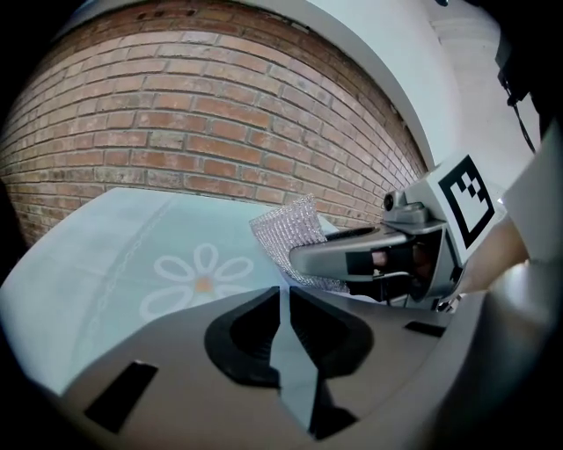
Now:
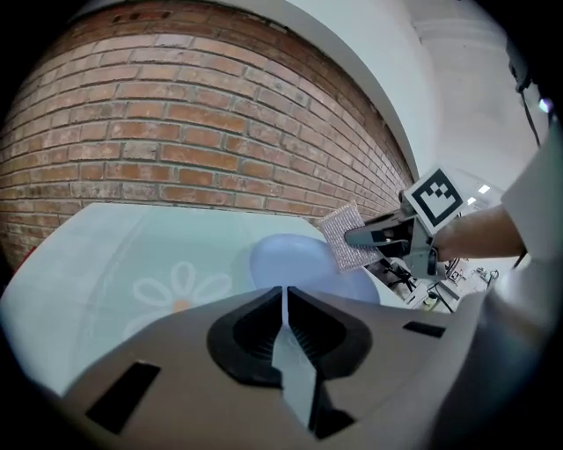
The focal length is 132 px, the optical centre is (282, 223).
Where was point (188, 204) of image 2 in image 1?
[211, 194]
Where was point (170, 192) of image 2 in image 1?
[194, 182]
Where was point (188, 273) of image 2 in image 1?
[211, 254]
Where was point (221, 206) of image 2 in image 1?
[242, 197]
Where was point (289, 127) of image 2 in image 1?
[312, 125]
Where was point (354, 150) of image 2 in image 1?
[374, 150]
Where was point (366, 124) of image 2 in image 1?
[386, 124]
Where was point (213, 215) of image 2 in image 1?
[234, 205]
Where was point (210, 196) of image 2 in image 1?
[232, 187]
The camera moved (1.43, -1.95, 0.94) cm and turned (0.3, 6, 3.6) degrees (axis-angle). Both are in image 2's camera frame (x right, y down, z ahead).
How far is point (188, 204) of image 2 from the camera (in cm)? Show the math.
Same point in image 1: (211, 194)
Lens distortion: too large to triangulate
Estimated depth ≈ 36.2 cm
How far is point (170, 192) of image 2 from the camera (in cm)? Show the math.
Same point in image 1: (194, 182)
Lens distortion: too large to triangulate
Estimated depth ≈ 31.9 cm
